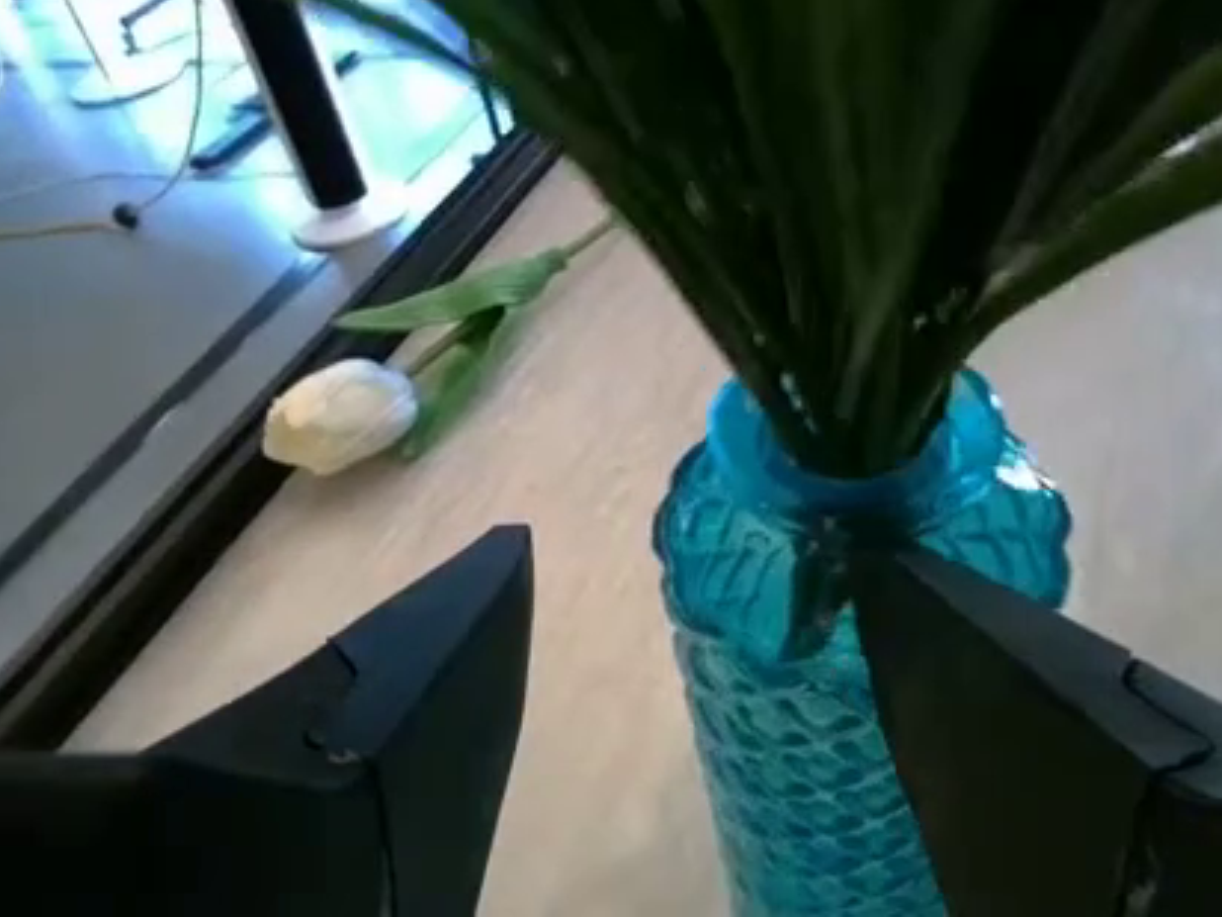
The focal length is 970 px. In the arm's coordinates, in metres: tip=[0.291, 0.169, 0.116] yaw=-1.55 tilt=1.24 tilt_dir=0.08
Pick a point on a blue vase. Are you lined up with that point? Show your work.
Blue vase: pixel (820, 832)
Spot straight below the gripper: (730, 663)
Offset right in the picture ≈ 0.009 m
Offset up in the picture ≈ -0.007 m
Picture right, in the arm's axes = (cos(yaw), sin(yaw)) = (cos(-1.55), sin(-1.55)) = (0.021, -1.000)
Picture up, in the arm's axes = (-sin(yaw), cos(yaw)) = (1.000, 0.021)
Move = offset right · picture right + offset up · picture up = 0.009 · (0.021, -1.000) + (-0.007) · (1.000, 0.021) = (-0.007, -0.009) m
Goal = tip + move = (0.291, 0.169) + (-0.007, -0.009) = (0.284, 0.160) m
Distance to move = √((-0.007)² + (-0.009)²) = 0.011 m
Lined up (within 0.02 m)? 0.011 < 0.02, so yes
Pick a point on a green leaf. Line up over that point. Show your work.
Green leaf: pixel (496, 289)
Spot straight below the gripper: (730, 663)
Offset right in the picture ≈ -0.077 m
Offset up in the picture ≈ 0.234 m
Picture right, in the arm's axes = (cos(yaw), sin(yaw)) = (cos(-1.55), sin(-1.55)) = (0.021, -1.000)
Picture up, in the arm's axes = (-sin(yaw), cos(yaw)) = (1.000, 0.021)
Move = offset right · picture right + offset up · picture up = -0.077 · (0.021, -1.000) + 0.234 · (1.000, 0.021) = (0.232, 0.082) m
Goal = tip + move = (0.291, 0.169) + (0.232, 0.082) = (0.523, 0.251) m
Distance to move = √(0.232² + 0.082²) = 0.246 m
Lined up before the move (within 0.02 m)? 0.246 ≥ 0.02, so no
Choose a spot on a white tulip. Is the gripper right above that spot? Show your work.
White tulip: pixel (345, 413)
Spot straight below the gripper: (730, 663)
Offset right in the picture ≈ -0.116 m
Offset up in the picture ≈ 0.158 m
Picture right, in the arm's axes = (cos(yaw), sin(yaw)) = (cos(-1.55), sin(-1.55)) = (0.021, -1.000)
Picture up, in the arm's axes = (-sin(yaw), cos(yaw)) = (1.000, 0.021)
Move = offset right · picture right + offset up · picture up = -0.116 · (0.021, -1.000) + 0.158 · (1.000, 0.021) = (0.156, 0.119) m
Goal = tip + move = (0.291, 0.169) + (0.156, 0.119) = (0.447, 0.288) m
Distance to move = √(0.156² + 0.119²) = 0.196 m
Lined up (within 0.02 m)? 0.196 ≥ 0.02, so no
